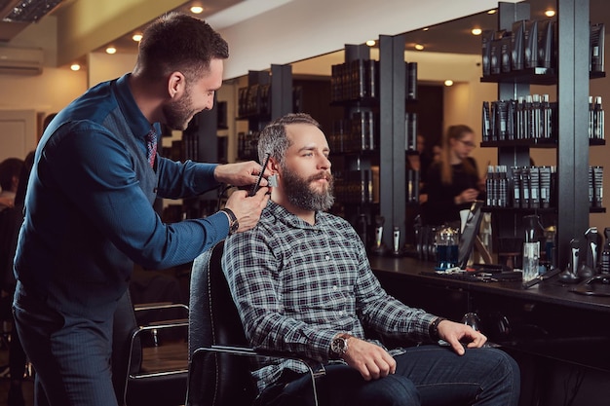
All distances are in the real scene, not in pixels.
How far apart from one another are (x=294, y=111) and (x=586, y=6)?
11.4ft

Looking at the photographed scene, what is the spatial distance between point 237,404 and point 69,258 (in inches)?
34.8

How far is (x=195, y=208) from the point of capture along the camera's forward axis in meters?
8.77

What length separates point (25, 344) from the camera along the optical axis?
2086mm

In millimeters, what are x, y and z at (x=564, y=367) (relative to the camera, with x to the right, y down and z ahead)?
(1108, 703, 3664)

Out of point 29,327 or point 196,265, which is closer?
point 29,327

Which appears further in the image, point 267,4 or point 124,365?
point 267,4

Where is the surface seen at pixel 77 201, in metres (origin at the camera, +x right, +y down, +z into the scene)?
(-0.52, 0.00, 1.95)

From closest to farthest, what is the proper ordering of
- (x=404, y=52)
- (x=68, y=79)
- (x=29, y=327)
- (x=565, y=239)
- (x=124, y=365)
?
(x=29, y=327), (x=124, y=365), (x=565, y=239), (x=404, y=52), (x=68, y=79)

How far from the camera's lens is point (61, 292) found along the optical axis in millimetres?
2031

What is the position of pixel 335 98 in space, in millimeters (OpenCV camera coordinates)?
(211, -716, 5898)

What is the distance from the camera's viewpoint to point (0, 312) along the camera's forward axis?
17.9 feet

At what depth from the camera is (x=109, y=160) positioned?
1926 millimetres

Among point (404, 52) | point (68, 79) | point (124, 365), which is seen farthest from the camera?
point (68, 79)

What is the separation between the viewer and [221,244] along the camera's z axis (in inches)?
109

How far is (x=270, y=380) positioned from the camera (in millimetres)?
2617

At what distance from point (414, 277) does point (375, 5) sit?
2.85 meters

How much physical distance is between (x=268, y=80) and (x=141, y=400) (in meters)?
4.51

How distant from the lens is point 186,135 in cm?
881

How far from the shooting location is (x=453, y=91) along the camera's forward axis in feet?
21.2

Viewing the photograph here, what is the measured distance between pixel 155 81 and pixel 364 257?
1.15 meters

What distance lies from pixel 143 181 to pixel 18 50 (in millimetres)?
9974
